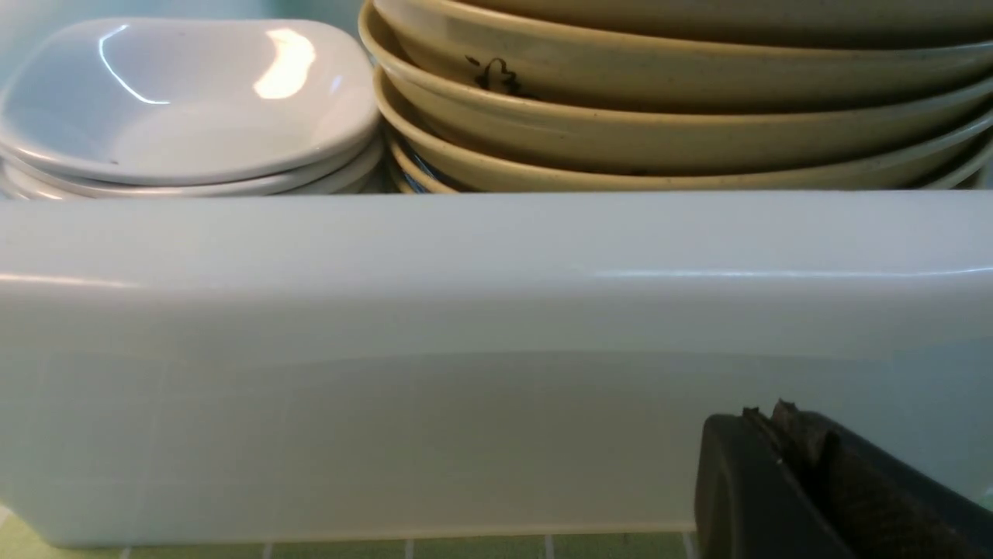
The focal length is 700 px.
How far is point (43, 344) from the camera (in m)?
0.14
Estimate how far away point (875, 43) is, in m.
0.17
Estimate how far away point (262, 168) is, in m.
0.22
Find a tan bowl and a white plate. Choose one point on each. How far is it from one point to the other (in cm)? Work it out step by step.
Tan bowl: pixel (522, 57), depth: about 17.6 cm
White plate: pixel (150, 102), depth: about 29.4 cm
Offset in the image plane: about 15.3 cm
Depth offset = 29.4 - 17.6 = 11.8 cm
Straight-line distance = sqrt(offset in the image plane^2 + depth offset^2) = sqrt(15.3^2 + 11.8^2) = 19.3 cm
